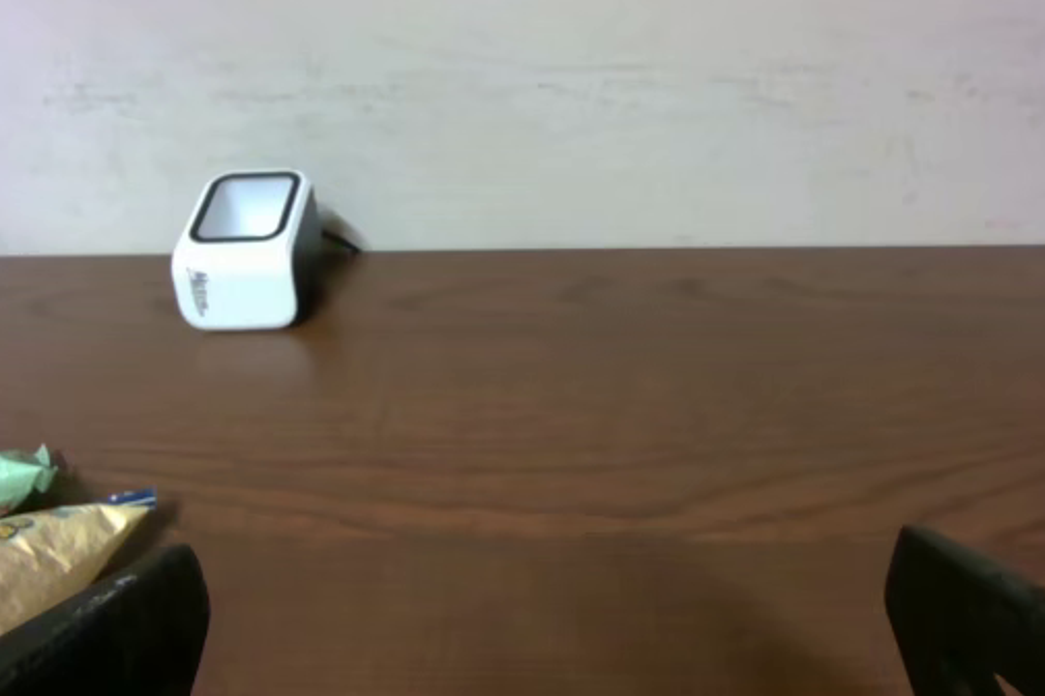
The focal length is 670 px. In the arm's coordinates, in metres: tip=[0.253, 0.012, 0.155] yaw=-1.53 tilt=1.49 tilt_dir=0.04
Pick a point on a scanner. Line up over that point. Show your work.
Scanner: at (247, 251)
Going straight down, the gripper lands: below the picture
Gap right in the picture ≈ -0.206 m
Gap up in the picture ≈ 0.379 m
Picture right, in the arm's axes = (cos(yaw), sin(yaw)) = (cos(-1.53), sin(-1.53)) = (0.041, -0.999)
Picture up, in the arm's axes = (-sin(yaw), cos(yaw)) = (0.999, 0.041)
Move = gap right × picture right + gap up × picture up = -0.206 × (0.041, -0.999) + 0.379 × (0.999, 0.041) = (0.370, 0.221) m
Goal = tip + move = (0.253, 0.012) + (0.370, 0.221) = (0.623, 0.233) m
Length of the move = √(0.370² + 0.221²) = 0.431 m
Already lined up (within 0.02 m)? 0.431 ≥ 0.02, so no
